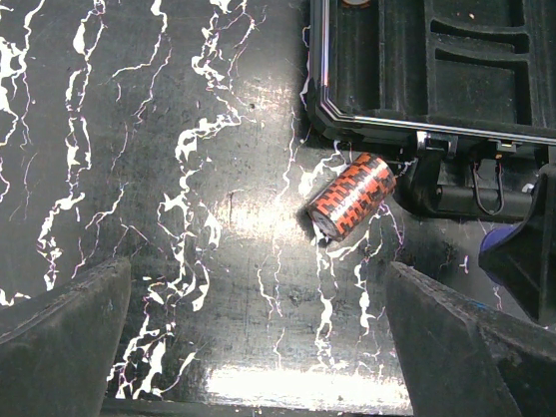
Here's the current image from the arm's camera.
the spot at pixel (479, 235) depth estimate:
397 mm.
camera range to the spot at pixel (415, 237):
385 mm.
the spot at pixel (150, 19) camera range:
373 mm.
